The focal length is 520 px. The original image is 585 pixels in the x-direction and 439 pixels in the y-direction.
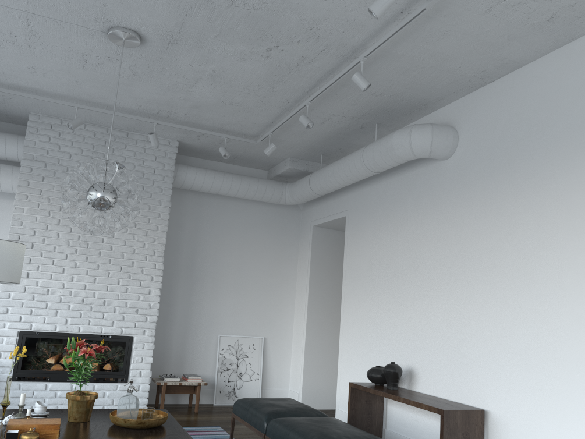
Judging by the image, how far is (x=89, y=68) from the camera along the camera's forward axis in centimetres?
459

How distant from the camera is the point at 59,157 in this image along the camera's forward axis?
582cm

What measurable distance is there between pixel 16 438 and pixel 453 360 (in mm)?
3184

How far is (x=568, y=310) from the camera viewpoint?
335cm

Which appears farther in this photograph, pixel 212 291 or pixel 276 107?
pixel 212 291

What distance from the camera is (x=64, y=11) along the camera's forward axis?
12.1 ft

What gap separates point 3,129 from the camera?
20.2 feet

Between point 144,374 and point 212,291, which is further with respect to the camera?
point 212,291

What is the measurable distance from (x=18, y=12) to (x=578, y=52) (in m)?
3.98

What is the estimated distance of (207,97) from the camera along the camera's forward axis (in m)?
5.03

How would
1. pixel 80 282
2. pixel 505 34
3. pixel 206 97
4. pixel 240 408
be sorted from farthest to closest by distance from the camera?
pixel 80 282, pixel 206 97, pixel 240 408, pixel 505 34

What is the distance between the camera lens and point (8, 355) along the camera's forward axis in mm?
5346

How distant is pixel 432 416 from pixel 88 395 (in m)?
2.77

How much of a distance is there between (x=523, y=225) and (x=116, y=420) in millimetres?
3135

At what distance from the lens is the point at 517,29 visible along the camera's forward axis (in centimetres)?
352

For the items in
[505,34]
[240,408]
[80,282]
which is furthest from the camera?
[80,282]

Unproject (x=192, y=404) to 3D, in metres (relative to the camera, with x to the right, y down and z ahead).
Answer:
(-1.27, 2.35, 6.57)

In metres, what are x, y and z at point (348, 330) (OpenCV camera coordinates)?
(0.64, 1.26, 5.87)

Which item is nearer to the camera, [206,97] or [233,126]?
[206,97]

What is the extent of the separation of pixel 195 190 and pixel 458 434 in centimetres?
428

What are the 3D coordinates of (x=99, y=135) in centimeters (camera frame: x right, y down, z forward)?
(-225, -98, 602)

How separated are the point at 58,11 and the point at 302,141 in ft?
9.95

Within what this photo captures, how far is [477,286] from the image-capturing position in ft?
13.5
